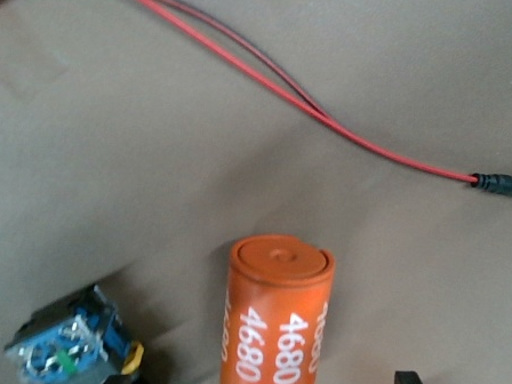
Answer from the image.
Q1. Find: distance between gripper tips and the orange cylinder. Roughly is fine.
A1. Around 2 cm, I'd say.

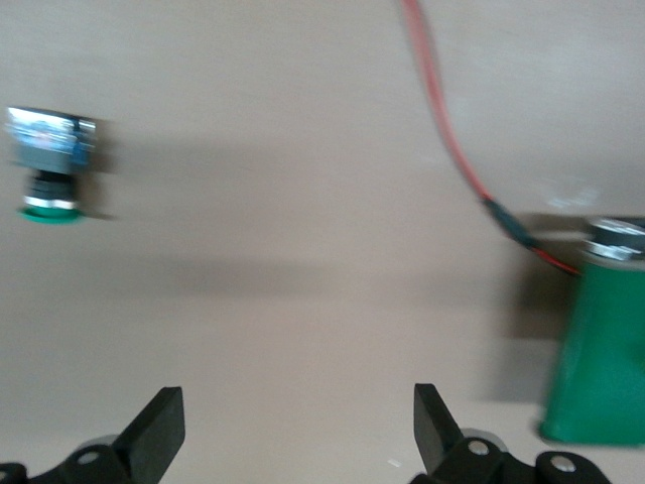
Q2. Find: distance between gripper tips and the green-capped switch near x=47, y=166. Roughly is fine.
A2. Around 24 cm, I'd say.

